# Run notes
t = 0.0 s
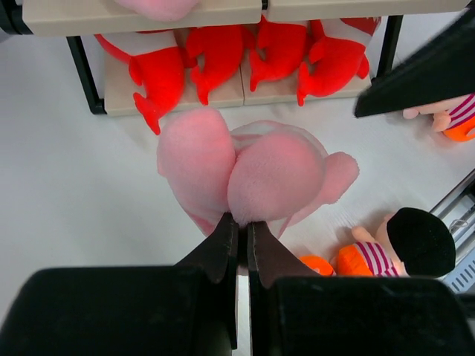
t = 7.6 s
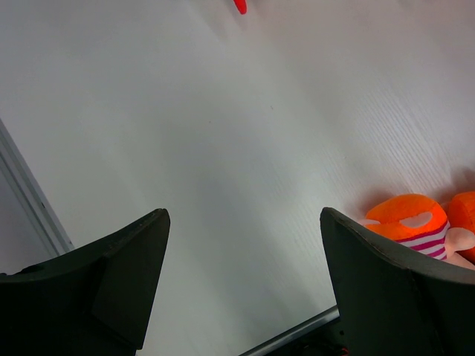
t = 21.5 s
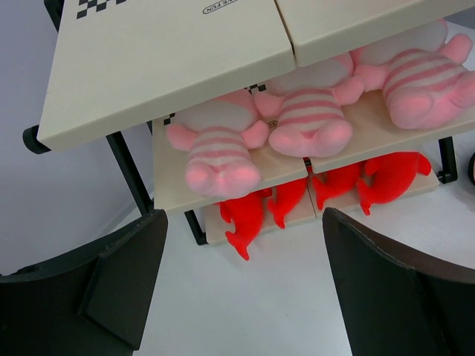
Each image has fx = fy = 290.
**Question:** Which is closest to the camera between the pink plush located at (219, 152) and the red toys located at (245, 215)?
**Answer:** the pink plush

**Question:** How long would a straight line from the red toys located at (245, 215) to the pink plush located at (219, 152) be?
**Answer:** 21.8 cm

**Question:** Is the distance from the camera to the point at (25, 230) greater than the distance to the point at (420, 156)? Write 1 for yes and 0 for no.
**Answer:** 1

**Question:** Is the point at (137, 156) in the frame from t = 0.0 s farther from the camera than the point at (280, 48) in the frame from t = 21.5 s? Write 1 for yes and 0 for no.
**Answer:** 1

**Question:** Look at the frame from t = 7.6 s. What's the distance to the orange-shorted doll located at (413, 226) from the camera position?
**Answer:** 29.6 cm

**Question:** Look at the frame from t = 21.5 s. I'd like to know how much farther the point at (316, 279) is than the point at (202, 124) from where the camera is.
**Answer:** 15.4 cm

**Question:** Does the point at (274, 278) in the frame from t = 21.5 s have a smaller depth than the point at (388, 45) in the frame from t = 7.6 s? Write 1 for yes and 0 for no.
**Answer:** 0

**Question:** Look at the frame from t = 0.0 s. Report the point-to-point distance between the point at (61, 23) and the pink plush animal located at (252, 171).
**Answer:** 27.9 cm

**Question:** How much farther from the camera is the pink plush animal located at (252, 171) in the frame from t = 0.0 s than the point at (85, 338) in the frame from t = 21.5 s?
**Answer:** 3.9 cm

